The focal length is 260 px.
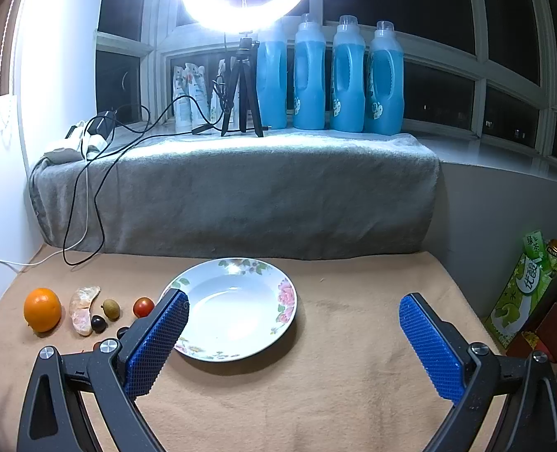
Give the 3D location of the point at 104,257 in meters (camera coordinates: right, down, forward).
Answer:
(-0.348, 0.065, 0.420)

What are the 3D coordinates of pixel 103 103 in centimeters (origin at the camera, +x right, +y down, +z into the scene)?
(-64.1, -43.2, 68.0)

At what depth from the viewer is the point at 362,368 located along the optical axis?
23.2cm

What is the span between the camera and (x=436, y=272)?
0.348 metres

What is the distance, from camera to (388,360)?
0.772 feet

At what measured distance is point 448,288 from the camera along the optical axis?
0.311m

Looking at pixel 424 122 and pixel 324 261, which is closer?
pixel 324 261

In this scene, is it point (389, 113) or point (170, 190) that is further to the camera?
point (389, 113)

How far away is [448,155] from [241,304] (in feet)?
1.438

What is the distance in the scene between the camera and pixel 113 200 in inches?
15.02

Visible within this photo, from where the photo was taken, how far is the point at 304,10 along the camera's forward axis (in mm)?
770

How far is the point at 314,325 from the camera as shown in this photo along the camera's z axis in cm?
29.6

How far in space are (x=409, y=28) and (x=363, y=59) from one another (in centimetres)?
70.0

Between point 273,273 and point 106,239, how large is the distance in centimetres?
34.6

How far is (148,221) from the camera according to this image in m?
0.398

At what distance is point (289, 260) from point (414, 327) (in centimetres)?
33.3

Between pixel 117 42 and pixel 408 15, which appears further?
pixel 408 15

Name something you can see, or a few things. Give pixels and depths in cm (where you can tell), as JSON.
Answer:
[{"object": "orange", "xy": [41, 309]}, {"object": "grey-towelled sill", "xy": [232, 190], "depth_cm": 36.8}]
